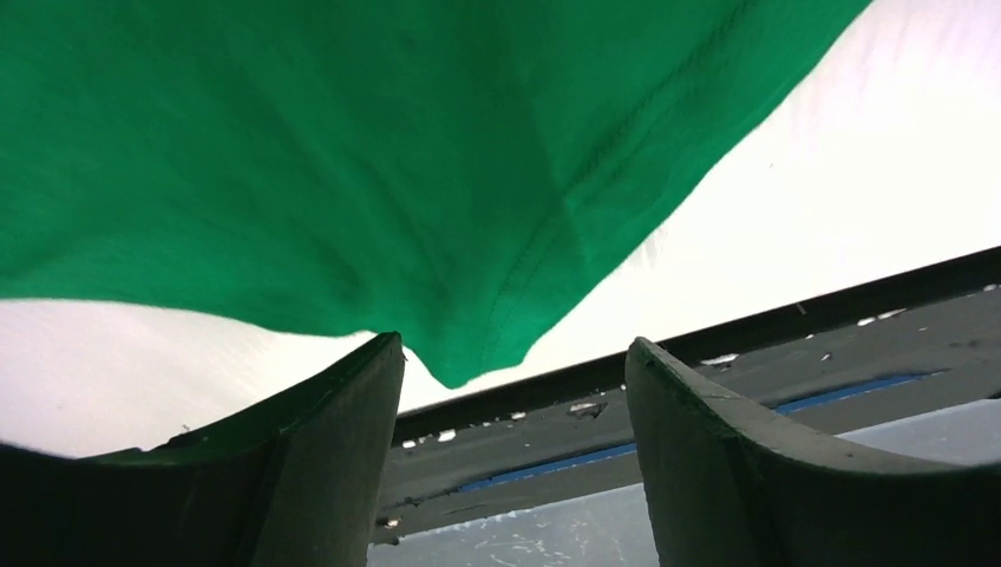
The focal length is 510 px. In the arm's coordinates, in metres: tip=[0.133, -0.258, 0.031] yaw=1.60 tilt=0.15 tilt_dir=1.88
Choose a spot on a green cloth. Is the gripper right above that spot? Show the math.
Green cloth: pixel (300, 165)
Going straight down, the gripper lands at: (499, 294)
Error right in the picture ≈ -0.046 m
Error up in the picture ≈ 0.053 m
Picture right, in the arm's axes = (cos(yaw), sin(yaw)) = (cos(1.60), sin(1.60)) = (-0.029, 1.000)
Picture up, in the arm's axes = (-sin(yaw), cos(yaw)) = (-1.000, -0.029)
Move = error right × picture right + error up × picture up = -0.046 × (-0.029, 1.000) + 0.053 × (-1.000, -0.029) = (-0.052, -0.048) m
New position = tip + move = (0.133, -0.258) + (-0.052, -0.048) = (0.081, -0.306) m
Length of the move = √((-0.052)² + (-0.048)²) = 0.071 m
Lined up (within 0.02 m)? 0.071 ≥ 0.02, so no
